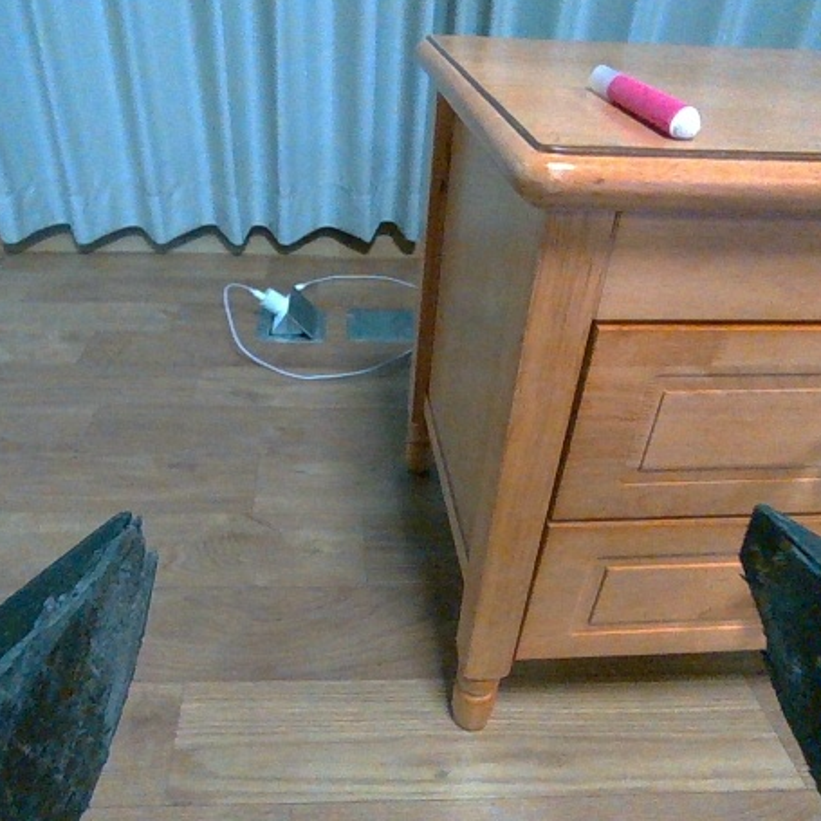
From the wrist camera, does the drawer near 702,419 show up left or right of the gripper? Right.
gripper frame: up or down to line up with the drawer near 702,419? Down.
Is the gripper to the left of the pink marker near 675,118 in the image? Yes.
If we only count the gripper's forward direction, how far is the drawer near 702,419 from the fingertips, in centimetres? 30.2 cm forward.
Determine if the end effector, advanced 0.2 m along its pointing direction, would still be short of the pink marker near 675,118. Yes.
